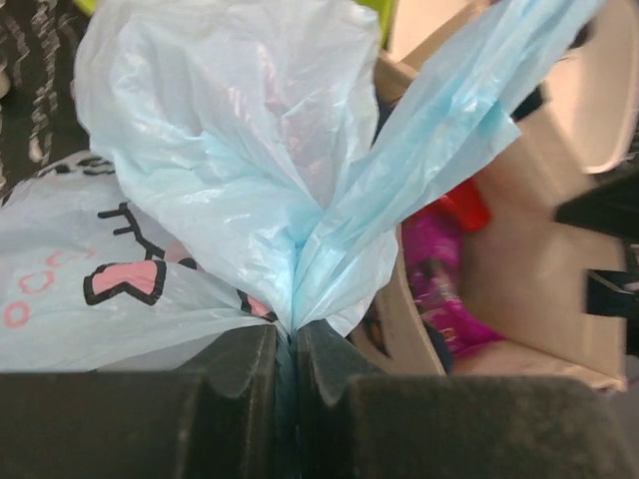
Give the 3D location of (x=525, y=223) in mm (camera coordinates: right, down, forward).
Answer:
(195, -15, 421)

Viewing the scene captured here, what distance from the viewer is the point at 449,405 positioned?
1.29 inches

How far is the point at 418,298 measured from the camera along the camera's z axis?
0.442 metres

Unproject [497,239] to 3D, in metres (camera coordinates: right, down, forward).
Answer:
(0.182, 0.001, 0.452)

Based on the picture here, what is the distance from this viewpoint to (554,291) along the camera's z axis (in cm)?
39.7

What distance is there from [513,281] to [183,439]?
1.471 feet

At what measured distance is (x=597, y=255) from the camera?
0.369 m

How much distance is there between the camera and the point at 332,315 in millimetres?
118

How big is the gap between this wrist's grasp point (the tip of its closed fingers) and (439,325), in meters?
0.320

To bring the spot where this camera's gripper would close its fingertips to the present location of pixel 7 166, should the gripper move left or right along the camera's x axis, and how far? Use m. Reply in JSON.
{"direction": "left", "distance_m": 0.341}

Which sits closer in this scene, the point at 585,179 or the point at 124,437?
the point at 124,437

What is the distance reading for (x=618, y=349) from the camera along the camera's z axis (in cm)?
35.6

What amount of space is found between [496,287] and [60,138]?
0.509 meters

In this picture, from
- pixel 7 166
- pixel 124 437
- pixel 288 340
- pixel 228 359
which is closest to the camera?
pixel 124 437

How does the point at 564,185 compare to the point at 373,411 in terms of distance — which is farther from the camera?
the point at 564,185

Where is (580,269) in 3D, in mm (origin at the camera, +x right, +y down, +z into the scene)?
(223, 26, 380)

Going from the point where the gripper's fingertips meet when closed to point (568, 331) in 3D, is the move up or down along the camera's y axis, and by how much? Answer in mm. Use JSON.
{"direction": "down", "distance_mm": 61}

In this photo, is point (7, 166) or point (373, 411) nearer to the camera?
point (373, 411)

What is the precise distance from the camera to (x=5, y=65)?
0.469 meters

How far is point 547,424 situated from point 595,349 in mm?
404

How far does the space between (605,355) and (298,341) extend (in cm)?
35.7

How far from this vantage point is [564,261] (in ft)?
1.283

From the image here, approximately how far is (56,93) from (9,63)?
0.197 feet

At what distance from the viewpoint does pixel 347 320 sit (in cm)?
12.3

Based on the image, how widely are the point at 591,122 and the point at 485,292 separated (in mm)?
369

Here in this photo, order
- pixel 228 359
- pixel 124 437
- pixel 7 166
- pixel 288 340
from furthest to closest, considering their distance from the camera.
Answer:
pixel 7 166 > pixel 288 340 > pixel 228 359 > pixel 124 437

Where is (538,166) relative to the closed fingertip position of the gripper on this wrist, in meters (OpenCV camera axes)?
(0.194, -0.080, 0.222)
